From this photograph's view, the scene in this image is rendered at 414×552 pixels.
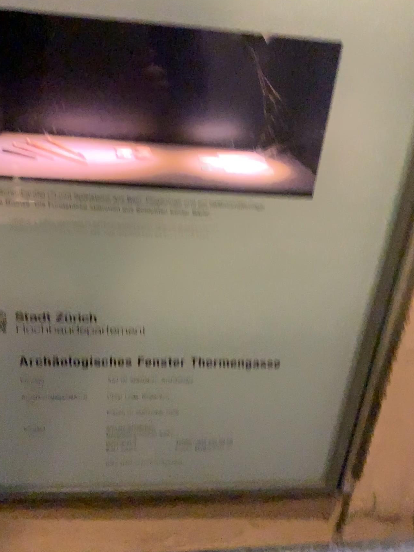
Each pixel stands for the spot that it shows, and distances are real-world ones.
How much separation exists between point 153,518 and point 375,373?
0.39 metres

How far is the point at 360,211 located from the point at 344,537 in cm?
54

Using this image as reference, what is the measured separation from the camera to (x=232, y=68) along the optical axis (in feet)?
2.28

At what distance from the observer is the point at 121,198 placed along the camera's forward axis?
536 millimetres

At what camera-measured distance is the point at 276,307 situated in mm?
610

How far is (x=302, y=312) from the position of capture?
617mm

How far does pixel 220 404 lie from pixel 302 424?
12 centimetres

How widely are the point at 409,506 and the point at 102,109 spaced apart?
0.75 metres

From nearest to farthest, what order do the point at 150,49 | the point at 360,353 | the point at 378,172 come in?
the point at 378,172, the point at 360,353, the point at 150,49

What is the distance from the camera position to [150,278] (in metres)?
0.57

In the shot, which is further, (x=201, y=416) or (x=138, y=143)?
(x=138, y=143)

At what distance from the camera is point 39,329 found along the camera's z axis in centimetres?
60

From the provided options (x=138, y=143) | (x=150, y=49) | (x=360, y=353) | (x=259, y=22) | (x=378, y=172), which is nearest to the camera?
(x=259, y=22)

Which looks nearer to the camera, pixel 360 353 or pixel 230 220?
pixel 230 220

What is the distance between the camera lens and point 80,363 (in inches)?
24.3

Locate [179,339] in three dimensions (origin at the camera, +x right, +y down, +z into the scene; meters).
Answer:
(-0.03, 0.08, 0.61)

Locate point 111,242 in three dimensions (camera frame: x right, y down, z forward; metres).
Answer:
(-0.10, -0.04, 0.55)

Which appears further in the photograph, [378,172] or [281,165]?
[281,165]

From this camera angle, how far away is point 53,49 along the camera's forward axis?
0.67 meters

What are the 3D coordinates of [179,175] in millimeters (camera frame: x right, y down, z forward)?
(-32, -118, 599)

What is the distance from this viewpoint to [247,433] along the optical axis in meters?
0.69

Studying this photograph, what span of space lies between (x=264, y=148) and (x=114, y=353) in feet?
1.19

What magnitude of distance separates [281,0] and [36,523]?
0.73m
